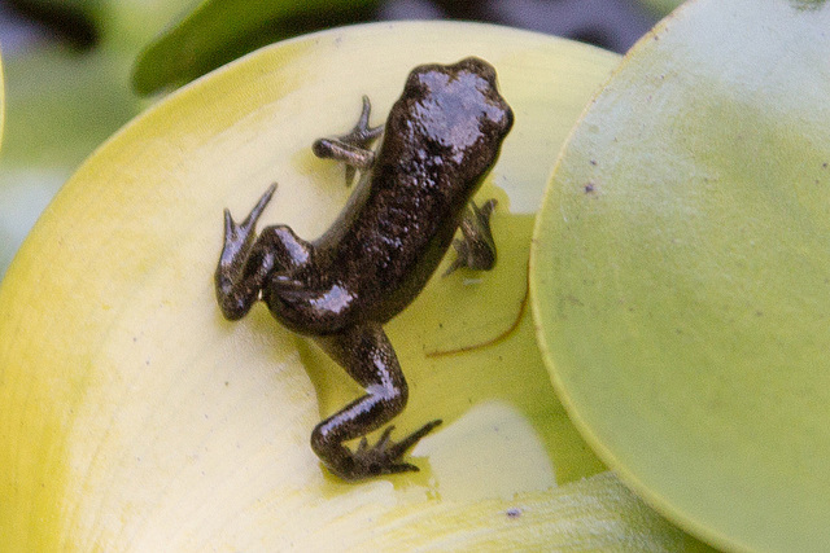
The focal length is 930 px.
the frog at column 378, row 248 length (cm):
2
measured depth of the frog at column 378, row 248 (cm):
4
